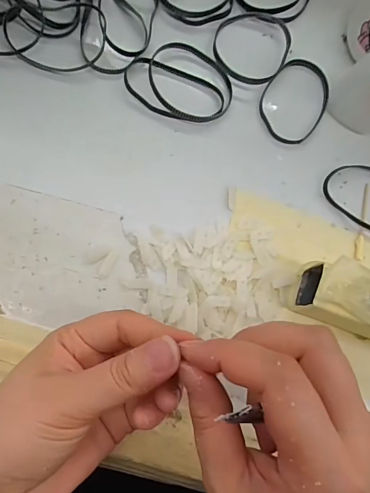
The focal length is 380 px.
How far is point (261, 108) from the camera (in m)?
0.28
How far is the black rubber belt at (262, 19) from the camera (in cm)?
28.4
